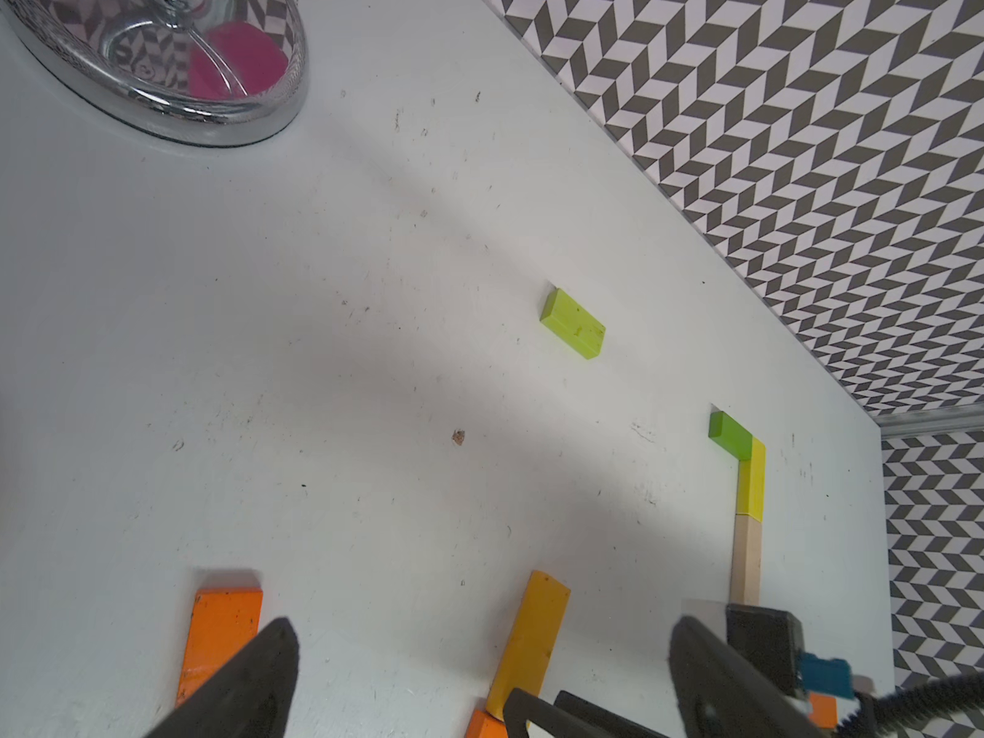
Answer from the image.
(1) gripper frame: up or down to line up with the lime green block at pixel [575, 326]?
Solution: Down
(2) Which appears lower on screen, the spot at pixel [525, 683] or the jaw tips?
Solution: The spot at pixel [525, 683]
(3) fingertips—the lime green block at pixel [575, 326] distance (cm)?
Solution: 30.5 centimetres
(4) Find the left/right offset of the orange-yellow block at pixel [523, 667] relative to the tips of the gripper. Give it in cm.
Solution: Right 4.0 centimetres
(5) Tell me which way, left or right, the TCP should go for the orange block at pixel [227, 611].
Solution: Left
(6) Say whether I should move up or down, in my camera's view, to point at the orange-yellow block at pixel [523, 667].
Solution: Down
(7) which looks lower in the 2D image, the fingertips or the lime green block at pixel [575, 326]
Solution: The fingertips
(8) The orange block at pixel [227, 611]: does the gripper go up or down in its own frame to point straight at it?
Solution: Down
